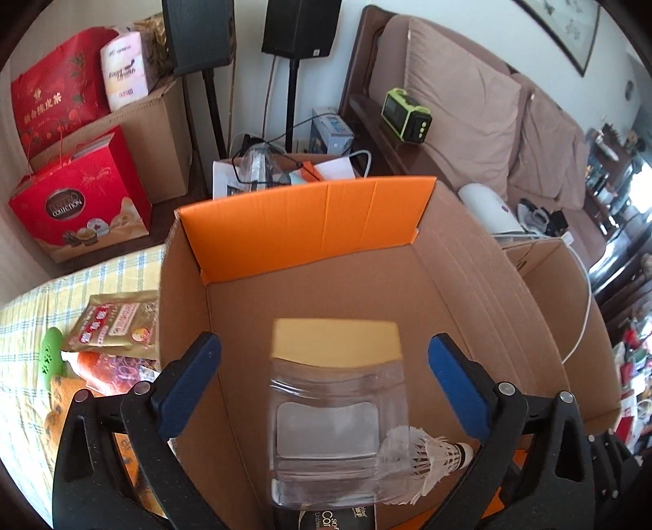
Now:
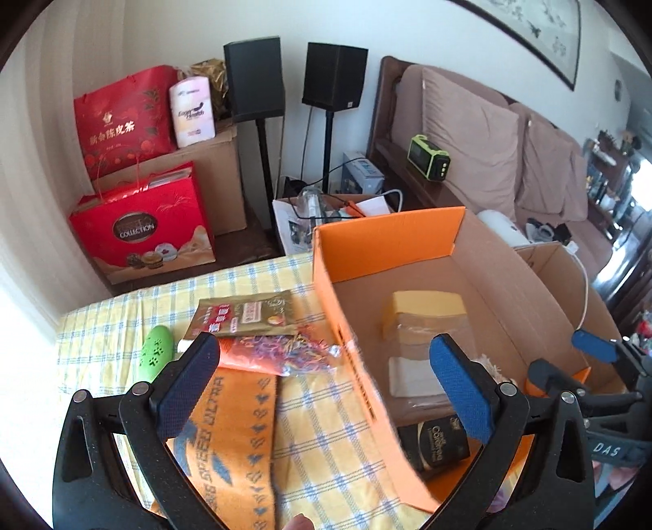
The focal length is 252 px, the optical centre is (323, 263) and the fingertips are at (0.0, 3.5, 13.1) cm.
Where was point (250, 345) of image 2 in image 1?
[110, 367]
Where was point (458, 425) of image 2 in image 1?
[364, 511]
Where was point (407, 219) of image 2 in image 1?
[346, 192]
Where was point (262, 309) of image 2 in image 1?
[134, 316]
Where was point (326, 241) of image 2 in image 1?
[194, 227]
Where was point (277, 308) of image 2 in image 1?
[152, 315]
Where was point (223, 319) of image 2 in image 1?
[97, 327]
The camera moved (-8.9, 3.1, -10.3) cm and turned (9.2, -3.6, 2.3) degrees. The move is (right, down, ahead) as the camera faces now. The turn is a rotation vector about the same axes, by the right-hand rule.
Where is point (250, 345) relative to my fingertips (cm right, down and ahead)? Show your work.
In image 1: (110, 367)
Lens distortion: too large to triangulate
Depth ≈ 23.5 cm
Right of the camera ≈ -7.4 cm
Down from the camera ≈ 8.3 cm
Offset = (right, down, depth) - fingertips = (-7.4, 8.3, 23.5) - (0.0, 3.5, 13.1) = (-7.4, 4.8, 10.4) cm
Between the fingers? no
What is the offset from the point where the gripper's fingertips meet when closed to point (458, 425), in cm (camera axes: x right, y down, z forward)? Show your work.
In image 1: (364, 511)
Lens distortion: too large to triangulate
Depth ≈ 18.1 cm
Right of the camera ≈ 13.0 cm
Down from the camera ≈ 15.7 cm
Offset = (right, down, depth) - fingertips = (13.0, 15.7, 18.1) - (0.0, 3.5, 13.1) = (13.0, 12.2, 5.0) cm
Between the fingers? no
